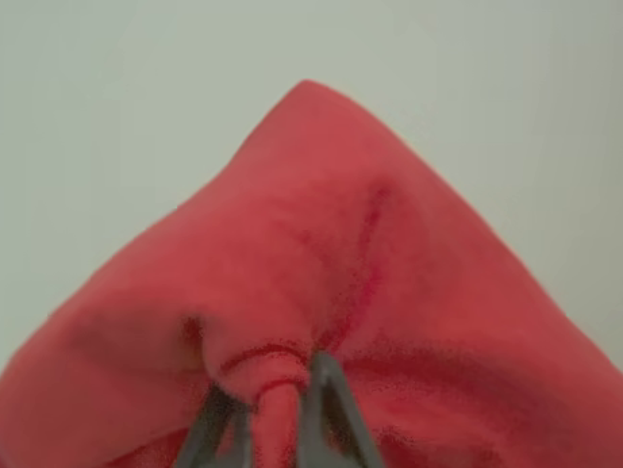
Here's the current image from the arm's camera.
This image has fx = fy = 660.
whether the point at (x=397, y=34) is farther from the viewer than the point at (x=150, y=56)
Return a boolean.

True

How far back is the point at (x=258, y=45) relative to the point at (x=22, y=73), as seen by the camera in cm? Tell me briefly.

Approximately 7.2 cm.

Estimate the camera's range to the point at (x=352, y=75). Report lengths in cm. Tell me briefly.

48.8 cm or so.

